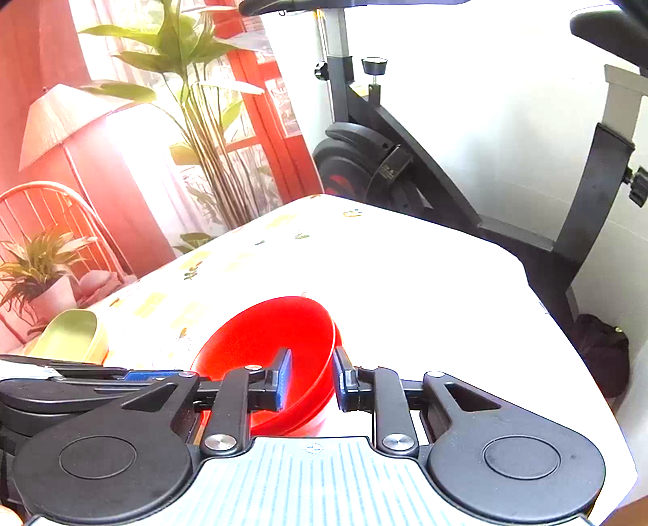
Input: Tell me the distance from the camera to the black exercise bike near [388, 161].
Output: roughly 61.1 cm
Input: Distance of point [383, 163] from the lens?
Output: roughly 62.1 cm
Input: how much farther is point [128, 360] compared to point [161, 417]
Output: roughly 27.9 cm
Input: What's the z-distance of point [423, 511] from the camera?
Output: roughly 3.7 cm
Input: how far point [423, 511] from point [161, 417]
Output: roughly 6.1 cm
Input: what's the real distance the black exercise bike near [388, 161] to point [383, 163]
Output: roughly 1.2 cm
